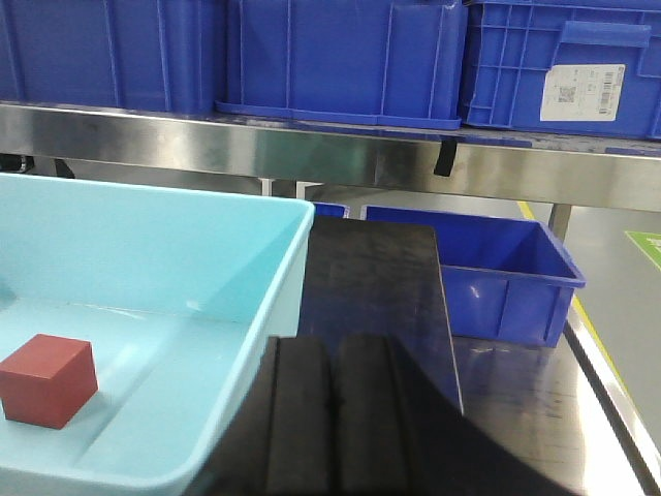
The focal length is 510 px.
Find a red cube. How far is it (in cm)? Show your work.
Location: (46, 381)
Edges: (49, 335), (49, 427)
Apparent size = 427 - 335 = 92 px
Physical size ≈ 5.0 cm
Depth = focal length × physical size / apparent size = 510 × 5.0 / 92 = 27.7 cm
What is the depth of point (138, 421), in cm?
28.5
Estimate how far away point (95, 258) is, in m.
0.379
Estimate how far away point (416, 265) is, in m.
0.495
